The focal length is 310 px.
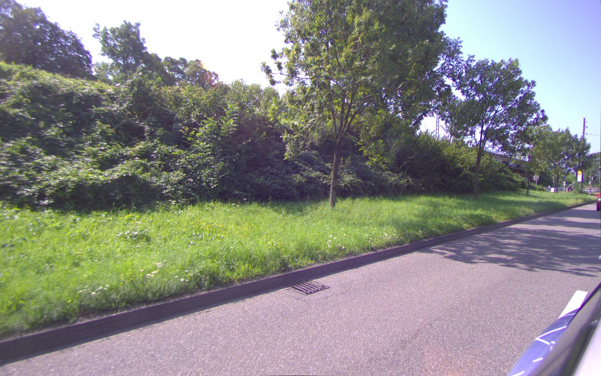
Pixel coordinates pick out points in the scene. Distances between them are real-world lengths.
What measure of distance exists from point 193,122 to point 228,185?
4.11m

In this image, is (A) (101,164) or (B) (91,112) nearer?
(A) (101,164)

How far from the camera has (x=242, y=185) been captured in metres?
12.1

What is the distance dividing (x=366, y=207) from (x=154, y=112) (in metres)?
10.5

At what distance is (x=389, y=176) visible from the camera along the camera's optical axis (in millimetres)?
19790

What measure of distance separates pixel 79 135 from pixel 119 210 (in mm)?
5374

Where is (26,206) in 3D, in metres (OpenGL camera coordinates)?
(-6.45, -0.50, -7.42)

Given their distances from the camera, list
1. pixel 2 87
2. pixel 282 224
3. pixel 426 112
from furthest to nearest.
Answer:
pixel 426 112 → pixel 2 87 → pixel 282 224

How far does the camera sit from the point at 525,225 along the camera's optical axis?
1167cm

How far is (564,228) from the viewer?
35.0ft

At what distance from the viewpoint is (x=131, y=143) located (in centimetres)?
1243

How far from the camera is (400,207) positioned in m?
13.6

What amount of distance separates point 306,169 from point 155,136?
6.99 m

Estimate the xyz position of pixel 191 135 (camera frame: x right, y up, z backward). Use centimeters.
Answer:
(-457, 207, -1356)

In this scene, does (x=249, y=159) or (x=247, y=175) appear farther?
(x=249, y=159)

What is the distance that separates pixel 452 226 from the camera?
9.20m

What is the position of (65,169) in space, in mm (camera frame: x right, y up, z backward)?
(-6155, 394, -8273)

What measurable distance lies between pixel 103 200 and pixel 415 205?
40.5 ft

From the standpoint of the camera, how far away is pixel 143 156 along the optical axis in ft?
37.6

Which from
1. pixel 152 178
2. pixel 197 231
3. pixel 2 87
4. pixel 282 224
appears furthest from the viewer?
pixel 2 87

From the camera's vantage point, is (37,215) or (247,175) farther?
(247,175)

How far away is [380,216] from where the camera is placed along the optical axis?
403 inches

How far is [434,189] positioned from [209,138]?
16423mm
